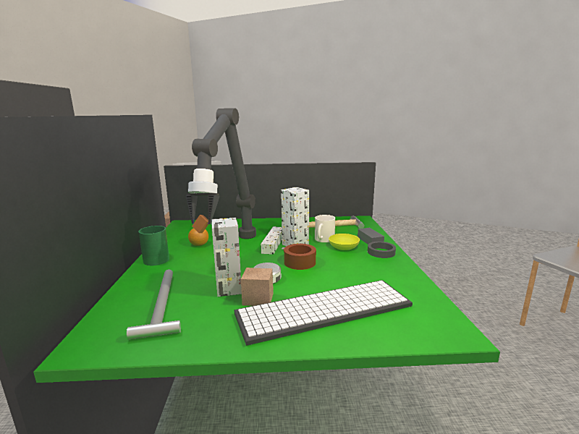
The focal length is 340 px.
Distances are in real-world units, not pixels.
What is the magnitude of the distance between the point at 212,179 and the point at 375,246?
0.625 metres

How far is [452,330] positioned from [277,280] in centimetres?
47.0

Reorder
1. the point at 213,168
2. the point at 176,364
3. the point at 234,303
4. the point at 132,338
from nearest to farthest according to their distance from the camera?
the point at 176,364 → the point at 132,338 → the point at 234,303 → the point at 213,168

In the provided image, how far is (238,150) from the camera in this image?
3.910 ft

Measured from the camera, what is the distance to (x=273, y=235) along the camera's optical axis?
4.178 feet

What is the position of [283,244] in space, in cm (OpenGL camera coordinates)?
(-2.3, -10.2, -127.9)

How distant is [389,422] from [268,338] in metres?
1.042

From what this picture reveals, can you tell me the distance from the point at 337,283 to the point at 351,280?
0.047 metres

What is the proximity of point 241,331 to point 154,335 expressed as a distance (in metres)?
0.192

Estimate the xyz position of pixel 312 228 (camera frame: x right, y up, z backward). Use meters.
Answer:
(0.099, -0.049, -1.466)

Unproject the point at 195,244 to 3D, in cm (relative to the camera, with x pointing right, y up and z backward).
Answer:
(-35.0, -10.1, -125.7)

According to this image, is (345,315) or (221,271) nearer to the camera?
(345,315)

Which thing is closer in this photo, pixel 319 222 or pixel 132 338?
pixel 132 338

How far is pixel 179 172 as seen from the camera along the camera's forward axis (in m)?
1.527

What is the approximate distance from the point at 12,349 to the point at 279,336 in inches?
20.62

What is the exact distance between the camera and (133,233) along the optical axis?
1.240m

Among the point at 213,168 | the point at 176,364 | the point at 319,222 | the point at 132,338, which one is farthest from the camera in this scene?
the point at 213,168

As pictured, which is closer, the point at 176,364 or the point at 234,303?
the point at 176,364

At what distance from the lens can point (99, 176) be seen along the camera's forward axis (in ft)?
3.302

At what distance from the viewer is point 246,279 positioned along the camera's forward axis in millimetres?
858

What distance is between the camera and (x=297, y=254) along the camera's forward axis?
107.2 centimetres

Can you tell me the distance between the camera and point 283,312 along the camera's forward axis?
0.821 meters

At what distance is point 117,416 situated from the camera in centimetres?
108.4
